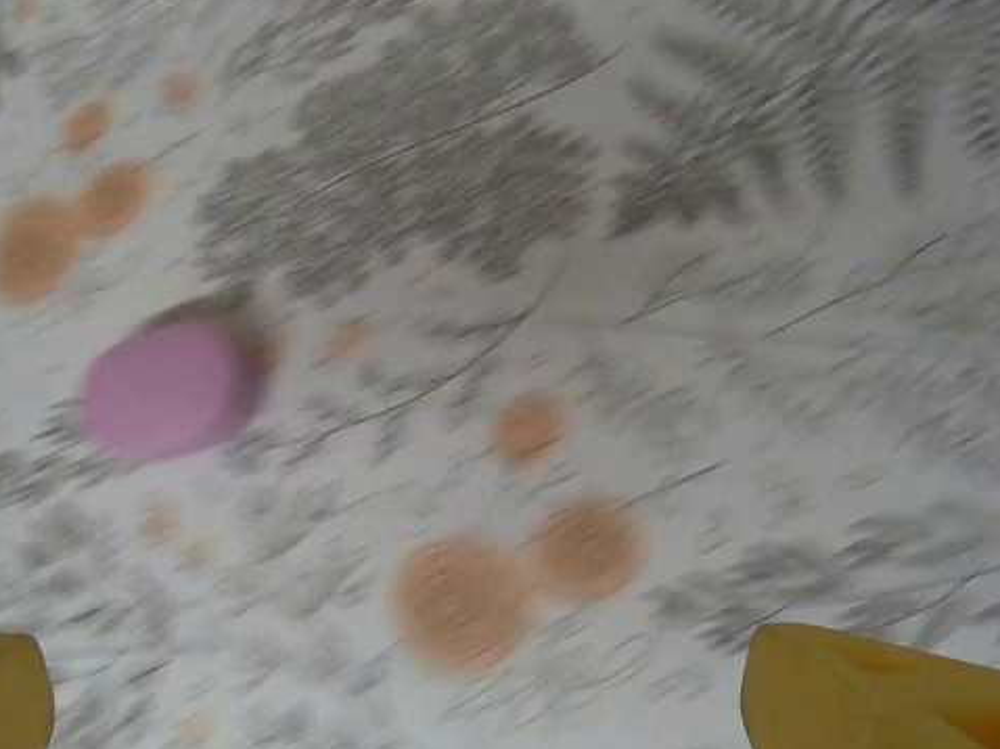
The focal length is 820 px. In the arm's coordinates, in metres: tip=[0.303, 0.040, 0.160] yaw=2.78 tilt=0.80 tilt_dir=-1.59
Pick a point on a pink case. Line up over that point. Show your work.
Pink case: pixel (166, 388)
Going straight down, the gripper lands at: (566, 635)
Gap right in the picture ≈ -0.117 m
Gap up in the picture ≈ 0.077 m
Picture right, in the arm's axes = (cos(yaw), sin(yaw)) = (cos(2.78), sin(2.78)) = (-0.935, 0.354)
Picture up, in the arm's axes = (-sin(yaw), cos(yaw)) = (-0.354, -0.935)
Move = gap right × picture right + gap up × picture up = -0.117 × (-0.935, 0.354) + 0.077 × (-0.354, -0.935) = (0.082, -0.113) m
New position = tip + move = (0.303, 0.040) + (0.082, -0.113) = (0.385, -0.073) m
Distance to move = √(0.082² + (-0.113)²) = 0.140 m
Lined up already (within 0.02 m)? 0.140 ≥ 0.02, so no
